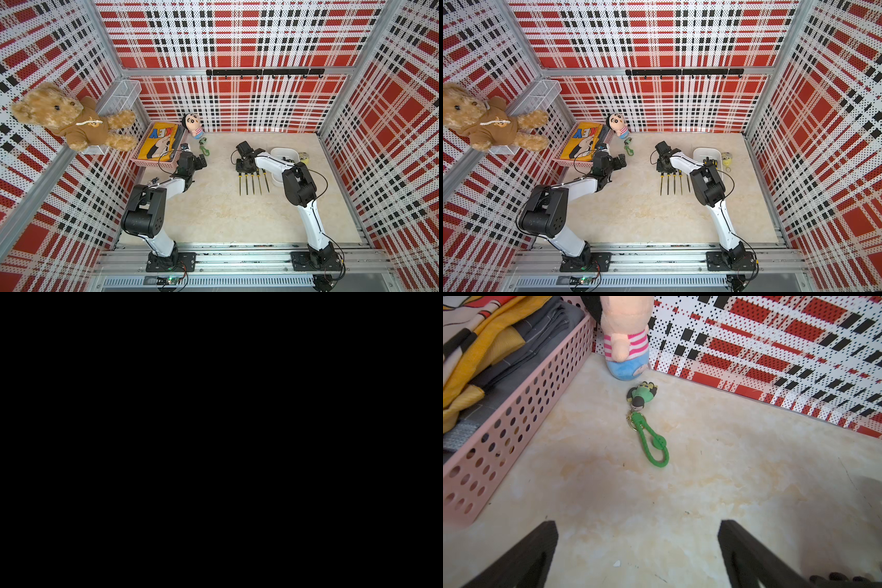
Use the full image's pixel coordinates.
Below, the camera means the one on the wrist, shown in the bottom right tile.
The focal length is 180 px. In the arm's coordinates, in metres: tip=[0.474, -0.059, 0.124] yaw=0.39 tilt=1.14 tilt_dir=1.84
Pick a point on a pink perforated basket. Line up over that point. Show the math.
Pink perforated basket: pixel (514, 428)
Spot straight below the gripper: (611, 551)
Error right in the picture: about -0.115 m
Error up in the picture: about 0.095 m
Picture right, in the arm's axes = (cos(yaw), sin(yaw)) = (cos(0.39), sin(0.39)) = (0.925, 0.380)
Picture up, in the arm's axes = (-sin(yaw), cos(yaw)) = (-0.380, 0.925)
Move = error right * picture right + error up * picture up = -0.115 * (0.925, 0.380) + 0.095 * (-0.380, 0.925) = (-0.142, 0.044) m
Target = tip + move = (0.474, -0.059) + (-0.142, 0.044) = (0.332, -0.015) m
Length of the move = sqrt((-0.142)^2 + 0.044^2) = 0.149 m
Lined up already (within 0.02 m)? 0.149 >= 0.02, so no
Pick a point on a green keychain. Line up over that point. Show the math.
Green keychain: pixel (651, 438)
Spot straight below the gripper: (611, 551)
Error right in the picture: about 0.050 m
Error up in the picture: about 0.140 m
Picture right, in the arm's axes = (cos(yaw), sin(yaw)) = (cos(0.39), sin(0.39)) = (0.925, 0.380)
Picture up, in the arm's axes = (-sin(yaw), cos(yaw)) = (-0.380, 0.925)
Move = error right * picture right + error up * picture up = 0.050 * (0.925, 0.380) + 0.140 * (-0.380, 0.925) = (-0.007, 0.149) m
Target = tip + move = (0.474, -0.059) + (-0.007, 0.149) = (0.467, 0.090) m
Length of the move = sqrt((-0.007)^2 + 0.149^2) = 0.149 m
Lined up already (within 0.02 m)? 0.149 >= 0.02, so no
